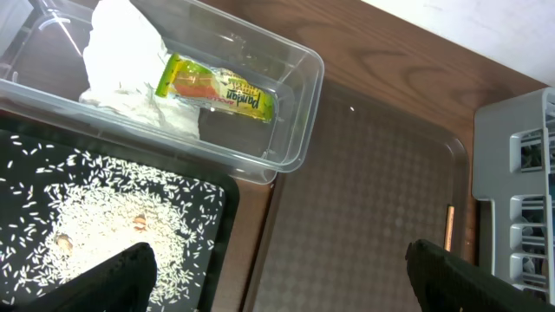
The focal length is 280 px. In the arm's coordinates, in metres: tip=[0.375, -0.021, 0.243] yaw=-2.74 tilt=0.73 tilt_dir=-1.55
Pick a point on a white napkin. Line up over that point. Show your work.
White napkin: pixel (126, 56)
Where the gripper would land: (210, 229)
Offset right in the picture ≈ -0.103 m
Offset up in the picture ≈ 0.180 m
Picture right, in the arm's axes = (cos(yaw), sin(yaw)) = (cos(-2.74), sin(-2.74)) = (-0.920, -0.391)
Picture up, in the arm's axes = (-sin(yaw), cos(yaw)) = (0.391, -0.920)
Move = offset right × picture right + offset up × picture up = -0.103 × (-0.920, -0.391) + 0.180 × (0.391, -0.920) = (0.165, -0.125) m
Goal = tip + move = (0.375, -0.021) + (0.165, -0.125) = (0.540, -0.146) m
Length of the move = √(0.165² + (-0.125)²) = 0.207 m
Lined up before moving (within 0.02 m)? 0.207 ≥ 0.02, so no
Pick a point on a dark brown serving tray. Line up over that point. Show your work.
Dark brown serving tray: pixel (361, 203)
Where the gripper would land: (210, 229)
Offset right in the picture ≈ 0.203 m
Offset up in the picture ≈ 0.035 m
Picture right, in the arm's axes = (cos(yaw), sin(yaw)) = (cos(-2.74), sin(-2.74)) = (-0.920, -0.391)
Picture up, in the arm's axes = (-sin(yaw), cos(yaw)) = (0.391, -0.920)
Move = offset right × picture right + offset up × picture up = 0.203 × (-0.920, -0.391) + 0.035 × (0.391, -0.920) = (-0.173, -0.112) m
Goal = tip + move = (0.375, -0.021) + (-0.173, -0.112) = (0.202, -0.133) m
Length of the move = √((-0.173)² + (-0.112)²) = 0.206 m
Lined up before moving (within 0.02 m)? 0.206 ≥ 0.02, so no
